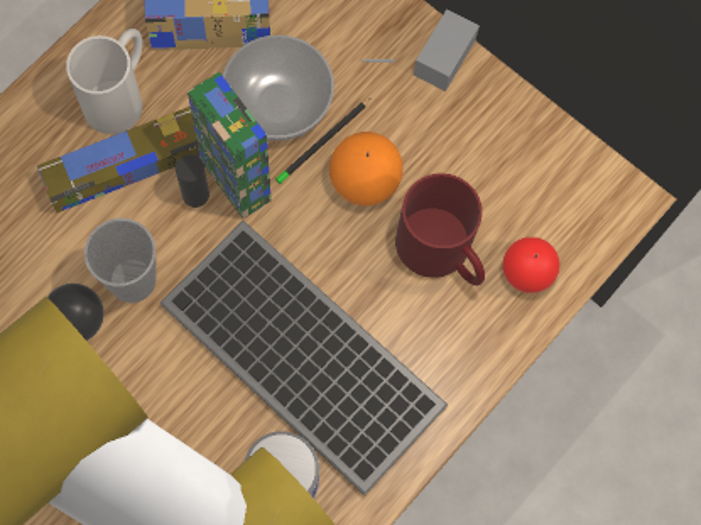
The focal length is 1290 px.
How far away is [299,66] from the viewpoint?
4.845 feet

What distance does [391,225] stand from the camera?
4.732 ft

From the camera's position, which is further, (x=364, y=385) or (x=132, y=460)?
(x=364, y=385)

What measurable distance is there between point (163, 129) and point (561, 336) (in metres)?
1.129

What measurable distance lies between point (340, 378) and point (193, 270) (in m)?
0.199

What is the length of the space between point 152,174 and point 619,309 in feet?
3.862

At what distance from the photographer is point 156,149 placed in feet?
4.659

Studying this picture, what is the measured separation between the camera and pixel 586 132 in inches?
58.42

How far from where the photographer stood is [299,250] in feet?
4.691

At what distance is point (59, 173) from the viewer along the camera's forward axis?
1408mm

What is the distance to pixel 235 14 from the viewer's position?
142.8 centimetres

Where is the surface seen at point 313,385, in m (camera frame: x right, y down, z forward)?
(-0.040, 0.131, 1.371)

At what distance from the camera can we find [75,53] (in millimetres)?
1378

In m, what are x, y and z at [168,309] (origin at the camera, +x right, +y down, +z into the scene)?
(-0.197, 0.051, 1.392)

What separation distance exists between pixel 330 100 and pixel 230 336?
0.283 m
